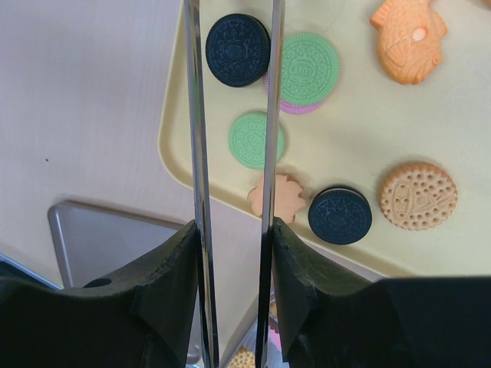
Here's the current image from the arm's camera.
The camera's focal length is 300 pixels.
Looking at this frame, how far are the fingertips from the pink cookie at pixel <290, 109>, in inches? 4.1 inches.
How much approach distance remains between the fingertips and the tan round cookie at pixel <418, 197>, in inches? 1.8 inches.
Distance the end effector must still advance to draw level with the black cookie at pixel <238, 47>, in inches? 4.7 inches.
How far is the tan round cookie at pixel <418, 197> displaced sideways from the gripper fingers, in inches? Right 4.8 inches.
